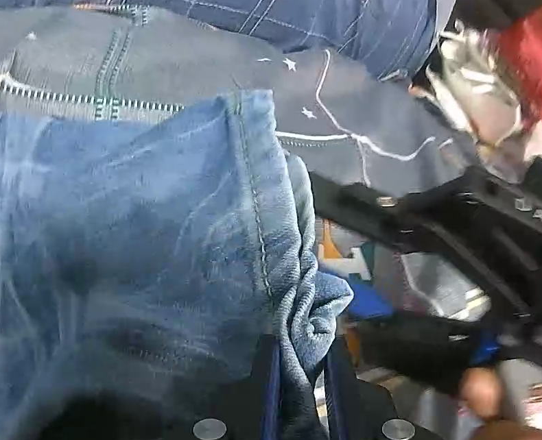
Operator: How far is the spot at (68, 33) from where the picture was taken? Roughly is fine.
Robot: About 26cm.
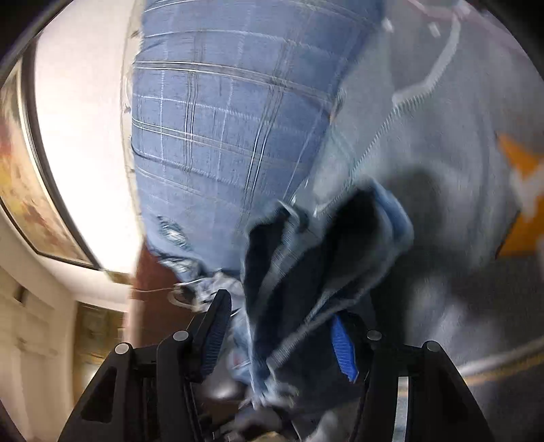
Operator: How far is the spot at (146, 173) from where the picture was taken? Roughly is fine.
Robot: About 46cm.
